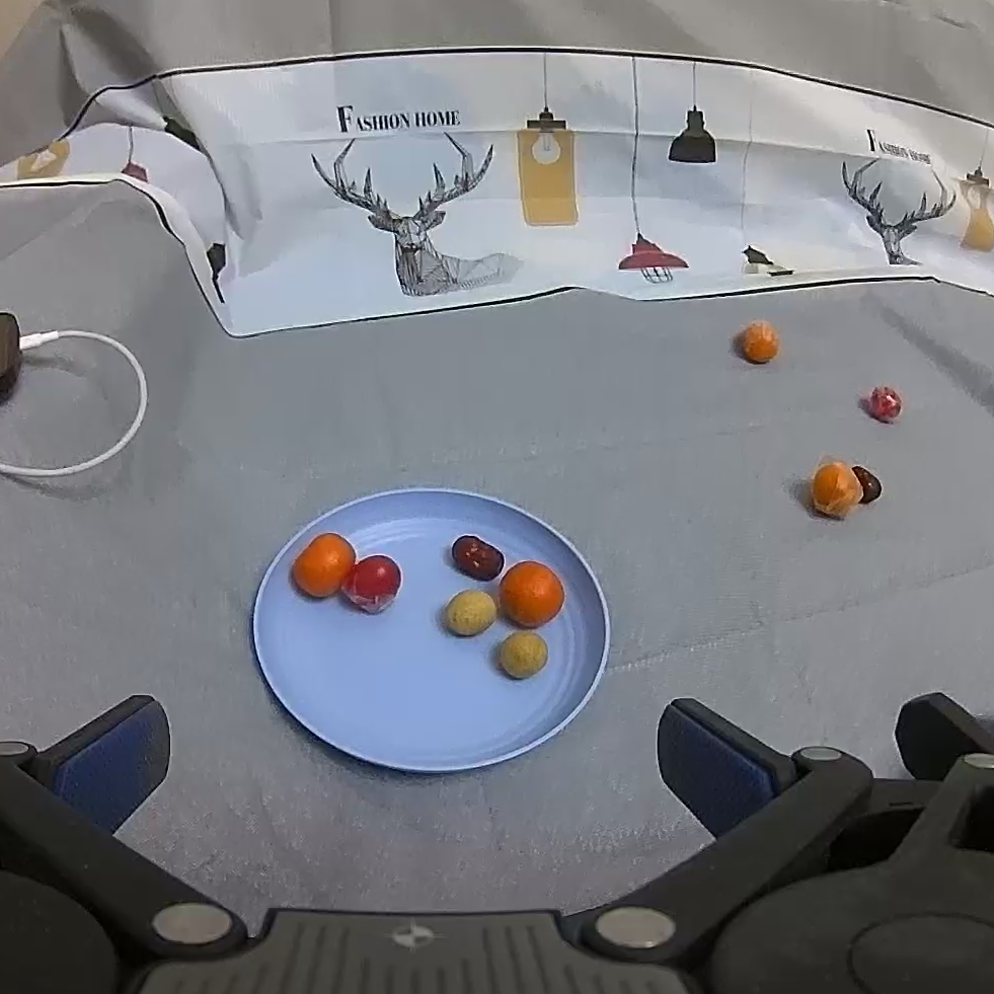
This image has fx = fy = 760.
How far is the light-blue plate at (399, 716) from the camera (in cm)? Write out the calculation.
True size: about 19.8 cm
Edges: (251, 631), (609, 631)
Size in the image = 609 - 251 = 358 px
Distance from the camera = focal length * true size / size in the image = 760 * 19.8 / 358 = 42.0 cm
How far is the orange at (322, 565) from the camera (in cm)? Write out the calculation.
True size: about 4.0 cm
Edges: (303, 595), (341, 538)
Size in the image = sqrt((341 - 303)^2 + (595 - 538)^2) = 69 px
Distance from the camera = focal length * true size / size in the image = 760 * 4.0 / 69 = 44.1 cm
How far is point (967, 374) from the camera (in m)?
0.610
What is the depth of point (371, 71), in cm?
66.3
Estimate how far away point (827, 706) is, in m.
0.389
